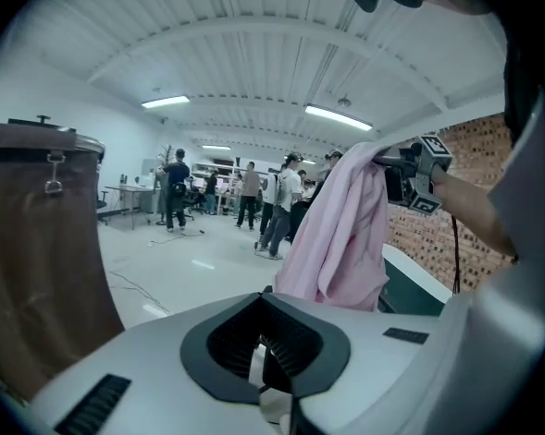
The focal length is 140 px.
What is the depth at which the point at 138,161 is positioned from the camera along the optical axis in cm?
262.1

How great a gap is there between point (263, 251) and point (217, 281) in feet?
3.779

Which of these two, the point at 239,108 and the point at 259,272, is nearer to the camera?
the point at 259,272

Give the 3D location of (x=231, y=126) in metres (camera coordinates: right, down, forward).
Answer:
(-1.225, -2.852, 3.825)

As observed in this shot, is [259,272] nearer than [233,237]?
Yes

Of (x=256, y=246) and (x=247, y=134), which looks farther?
(x=247, y=134)

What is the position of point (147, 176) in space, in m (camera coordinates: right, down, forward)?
(-2.842, -0.965, 2.446)

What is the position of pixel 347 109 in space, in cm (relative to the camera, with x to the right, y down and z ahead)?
(149.6, -210.8, 219.4)

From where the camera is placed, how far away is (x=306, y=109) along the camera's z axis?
1.939 m

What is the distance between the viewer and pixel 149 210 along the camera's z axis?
9.185ft

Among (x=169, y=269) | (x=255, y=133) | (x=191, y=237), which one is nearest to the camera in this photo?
(x=169, y=269)

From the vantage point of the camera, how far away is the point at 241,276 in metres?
1.576

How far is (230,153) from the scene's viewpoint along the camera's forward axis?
4558mm

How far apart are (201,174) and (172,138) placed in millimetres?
1603

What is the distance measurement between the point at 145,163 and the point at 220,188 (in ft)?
8.365

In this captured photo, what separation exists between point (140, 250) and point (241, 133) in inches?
161.41

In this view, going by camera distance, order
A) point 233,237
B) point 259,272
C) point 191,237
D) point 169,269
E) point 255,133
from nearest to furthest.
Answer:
point 169,269 < point 259,272 < point 191,237 < point 233,237 < point 255,133

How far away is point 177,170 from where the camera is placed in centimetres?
210.7

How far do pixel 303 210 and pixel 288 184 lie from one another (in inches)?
49.14

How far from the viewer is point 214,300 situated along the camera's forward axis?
3.587 ft

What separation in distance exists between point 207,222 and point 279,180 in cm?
243.6

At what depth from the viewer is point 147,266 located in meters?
1.197

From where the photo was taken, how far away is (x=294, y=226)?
0.730 meters
